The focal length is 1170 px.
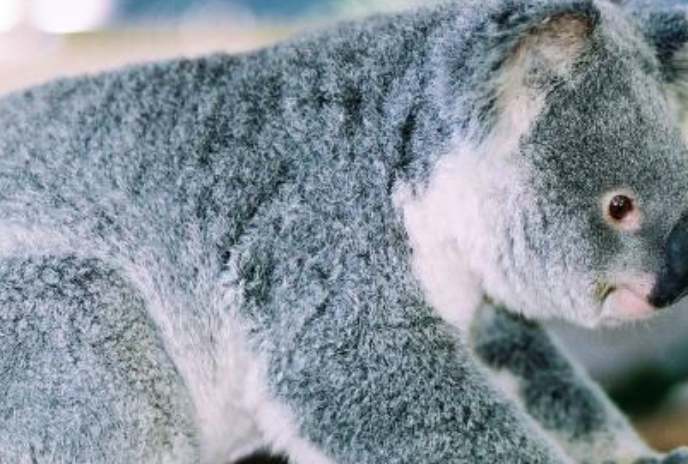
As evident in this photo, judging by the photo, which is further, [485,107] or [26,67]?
[26,67]

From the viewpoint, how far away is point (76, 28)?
19.6 ft

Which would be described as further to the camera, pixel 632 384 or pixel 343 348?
pixel 632 384

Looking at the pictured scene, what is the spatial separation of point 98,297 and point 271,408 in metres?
0.43

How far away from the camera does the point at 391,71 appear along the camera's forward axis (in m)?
2.62

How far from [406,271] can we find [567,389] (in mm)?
662

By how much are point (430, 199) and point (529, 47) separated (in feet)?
1.24

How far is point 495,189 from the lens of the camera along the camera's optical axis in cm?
249

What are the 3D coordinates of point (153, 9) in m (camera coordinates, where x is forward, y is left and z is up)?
(6.12, 1.00, 1.16)

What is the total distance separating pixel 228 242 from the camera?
2.51m

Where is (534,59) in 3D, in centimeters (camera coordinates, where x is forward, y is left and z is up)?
(240, -39, 35)

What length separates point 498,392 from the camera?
2414 mm

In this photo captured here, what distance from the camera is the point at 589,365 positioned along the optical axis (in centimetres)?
642

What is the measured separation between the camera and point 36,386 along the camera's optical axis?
2234mm

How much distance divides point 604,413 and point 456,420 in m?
0.63

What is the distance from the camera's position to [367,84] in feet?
8.58

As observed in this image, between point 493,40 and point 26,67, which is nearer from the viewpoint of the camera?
point 493,40

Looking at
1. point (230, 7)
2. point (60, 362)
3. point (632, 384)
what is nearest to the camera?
point (60, 362)

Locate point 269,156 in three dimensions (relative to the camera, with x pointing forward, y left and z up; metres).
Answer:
(2.55, 0.16, 0.16)

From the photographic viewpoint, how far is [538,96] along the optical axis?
2.44 meters

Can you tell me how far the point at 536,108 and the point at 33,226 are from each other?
1067 mm

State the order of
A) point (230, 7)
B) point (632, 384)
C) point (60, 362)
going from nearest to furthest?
point (60, 362), point (632, 384), point (230, 7)

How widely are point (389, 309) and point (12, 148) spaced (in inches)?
34.9
